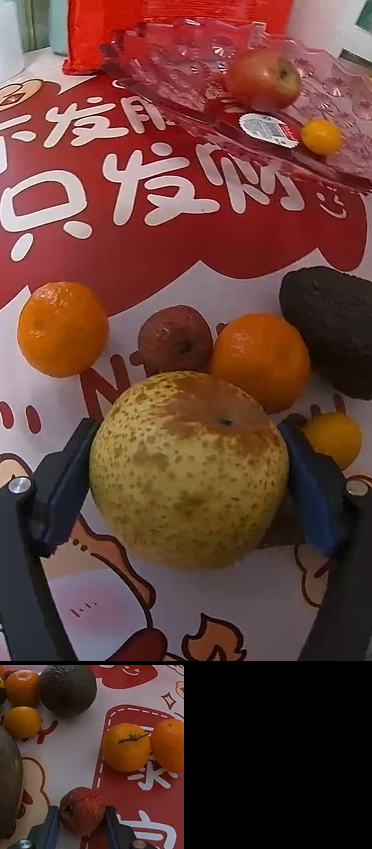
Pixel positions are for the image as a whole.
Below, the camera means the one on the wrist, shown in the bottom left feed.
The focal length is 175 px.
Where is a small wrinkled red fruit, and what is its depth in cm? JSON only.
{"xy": [82, 814], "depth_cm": 10.4}
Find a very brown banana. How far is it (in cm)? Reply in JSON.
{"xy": [0, 780], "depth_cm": 11.5}
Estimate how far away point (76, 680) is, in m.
0.136
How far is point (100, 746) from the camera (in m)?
0.159
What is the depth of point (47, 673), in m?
0.144
